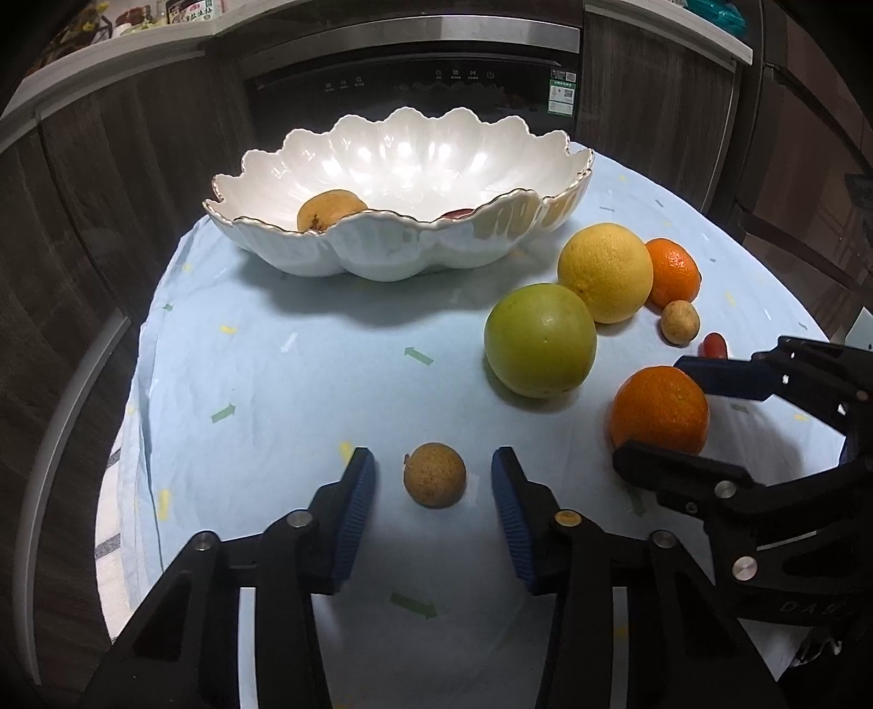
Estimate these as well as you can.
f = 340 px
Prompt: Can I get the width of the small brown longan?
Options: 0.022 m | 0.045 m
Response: 0.022 m

